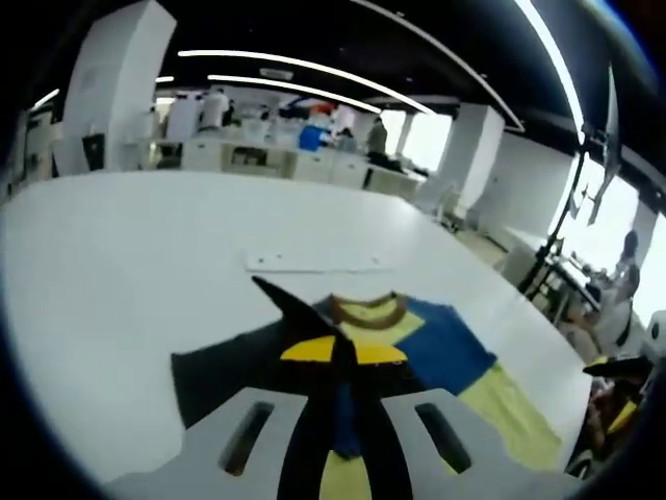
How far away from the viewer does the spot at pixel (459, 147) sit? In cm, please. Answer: Roughly 365 centimeters.
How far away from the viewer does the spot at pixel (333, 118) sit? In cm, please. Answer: Roughly 566 centimeters.
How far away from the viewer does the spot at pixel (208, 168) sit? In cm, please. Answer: Roughly 172 centimeters.
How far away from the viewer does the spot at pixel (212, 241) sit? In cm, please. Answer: Roughly 38 centimeters.
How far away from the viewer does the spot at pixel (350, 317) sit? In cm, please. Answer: Roughly 30 centimeters.
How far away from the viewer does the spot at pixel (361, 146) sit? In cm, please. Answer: Roughly 445 centimeters.
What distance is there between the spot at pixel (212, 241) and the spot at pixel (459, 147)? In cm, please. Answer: 462 centimeters
